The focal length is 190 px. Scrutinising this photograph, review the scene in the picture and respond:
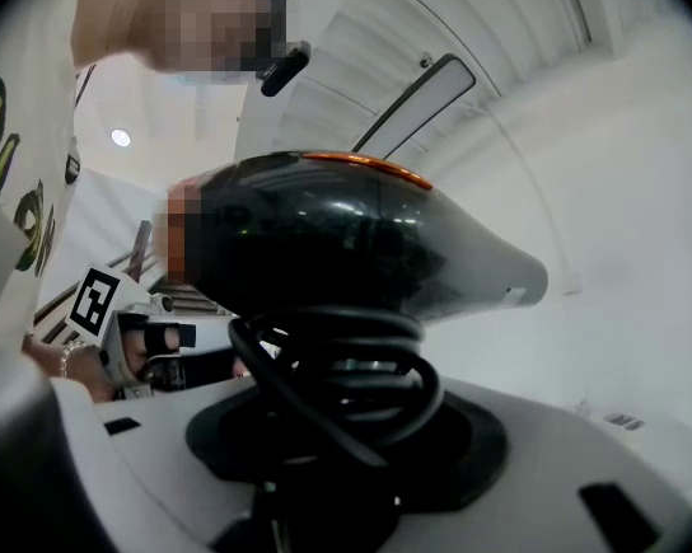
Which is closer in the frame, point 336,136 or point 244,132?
point 244,132

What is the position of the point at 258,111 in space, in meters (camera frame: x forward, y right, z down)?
(0.824, -0.493, -0.908)

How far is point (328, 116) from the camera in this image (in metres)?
1.132

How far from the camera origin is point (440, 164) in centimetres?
129.3

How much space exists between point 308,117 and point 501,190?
1369mm

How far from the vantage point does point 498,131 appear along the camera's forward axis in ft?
2.861

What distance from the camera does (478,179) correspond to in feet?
3.356

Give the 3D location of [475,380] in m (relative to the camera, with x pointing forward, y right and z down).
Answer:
(0.914, 0.757, 0.622)

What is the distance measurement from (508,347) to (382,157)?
4.428 ft

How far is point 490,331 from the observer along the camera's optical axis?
902 mm

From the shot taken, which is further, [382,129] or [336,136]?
[336,136]

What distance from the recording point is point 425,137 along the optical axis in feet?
4.222

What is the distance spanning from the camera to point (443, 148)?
1267 mm

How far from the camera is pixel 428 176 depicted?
4.604ft

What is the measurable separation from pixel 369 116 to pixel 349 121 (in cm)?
15.1

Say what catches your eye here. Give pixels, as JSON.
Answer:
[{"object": "cord", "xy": [346, 373]}, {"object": "dryer", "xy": [346, 253]}]

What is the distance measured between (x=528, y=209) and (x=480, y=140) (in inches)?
24.81
